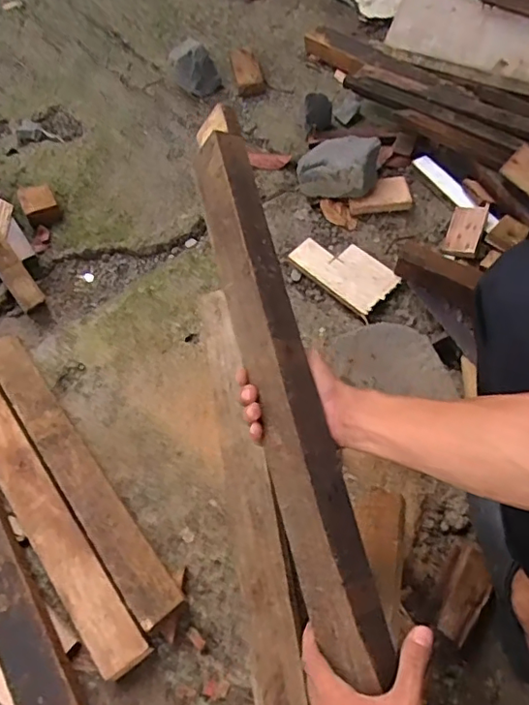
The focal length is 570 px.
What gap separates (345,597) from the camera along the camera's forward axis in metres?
0.47

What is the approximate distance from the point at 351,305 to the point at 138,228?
426 mm

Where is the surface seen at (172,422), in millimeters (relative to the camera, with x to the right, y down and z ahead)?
(-138, 106, 851)

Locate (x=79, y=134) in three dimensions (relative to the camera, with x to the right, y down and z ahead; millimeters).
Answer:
(-383, -454, 1174)

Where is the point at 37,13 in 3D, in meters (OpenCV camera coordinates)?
(-0.552, -0.825, 1.373)

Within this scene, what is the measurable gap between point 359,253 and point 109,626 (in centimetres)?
68.5

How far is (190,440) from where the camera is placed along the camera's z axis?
0.84 metres

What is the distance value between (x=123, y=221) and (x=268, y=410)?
2.233 ft

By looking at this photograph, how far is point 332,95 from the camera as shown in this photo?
1.19m

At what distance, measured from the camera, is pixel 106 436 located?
2.737 ft

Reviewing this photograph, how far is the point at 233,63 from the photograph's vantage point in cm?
122.0

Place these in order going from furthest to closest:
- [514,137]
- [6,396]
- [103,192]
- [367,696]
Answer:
[103,192]
[514,137]
[6,396]
[367,696]

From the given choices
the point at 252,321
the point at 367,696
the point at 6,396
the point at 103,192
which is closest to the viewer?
the point at 367,696

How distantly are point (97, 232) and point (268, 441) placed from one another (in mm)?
689

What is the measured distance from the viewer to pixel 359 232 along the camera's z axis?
1.02 m

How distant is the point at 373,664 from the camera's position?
1.507ft

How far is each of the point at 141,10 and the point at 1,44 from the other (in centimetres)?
34.0

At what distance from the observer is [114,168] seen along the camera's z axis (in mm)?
1128

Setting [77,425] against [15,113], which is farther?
[15,113]

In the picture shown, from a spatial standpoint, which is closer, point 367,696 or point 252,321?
point 367,696

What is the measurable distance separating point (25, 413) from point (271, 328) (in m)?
0.48

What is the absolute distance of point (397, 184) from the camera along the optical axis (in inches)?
41.33

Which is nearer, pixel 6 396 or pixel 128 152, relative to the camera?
pixel 6 396
